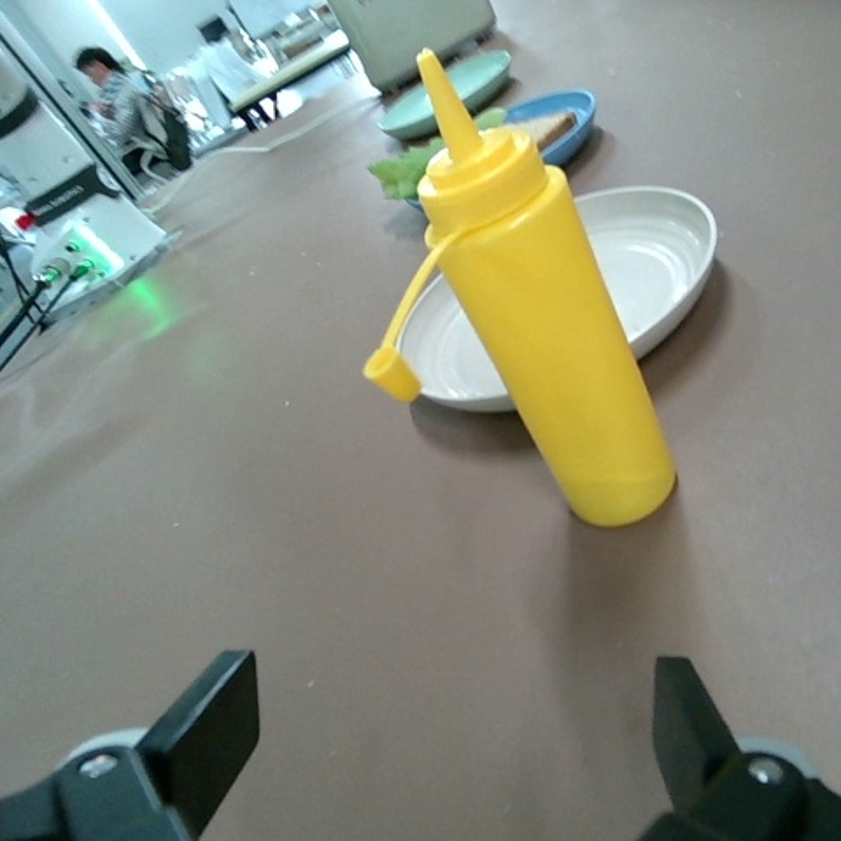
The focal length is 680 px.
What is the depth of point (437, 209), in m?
0.199
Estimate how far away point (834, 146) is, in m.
0.417
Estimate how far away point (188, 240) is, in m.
1.015
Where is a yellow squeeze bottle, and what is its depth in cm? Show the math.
Location: (508, 240)
Edges: (465, 310), (595, 261)
Apparent span = sqrt((595 - 465)**2 + (310 - 261)**2) = 139 px
True span ~ 4.4 cm
Depth = focal length * true span / apparent span = 680 * 4.4 / 139 = 21.5 cm
